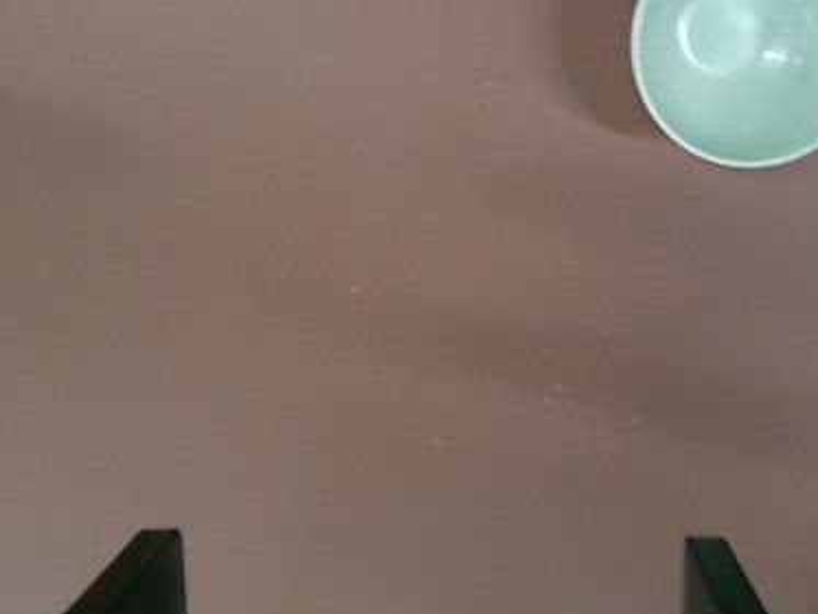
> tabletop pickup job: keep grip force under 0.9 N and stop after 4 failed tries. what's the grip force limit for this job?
0.9 N
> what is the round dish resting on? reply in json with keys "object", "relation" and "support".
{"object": "pale green bowl", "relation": "on", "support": "brownish surface"}
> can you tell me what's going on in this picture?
it's a view down onto a mostly bare brownish surface with a few tiny pale specks on it. a shiny pale green bowl is partly in view at the top right, and two dark gripper fingers poke in at the bottom.
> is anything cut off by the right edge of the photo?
yes, a pale green bowl
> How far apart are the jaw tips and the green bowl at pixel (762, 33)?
about 347mm
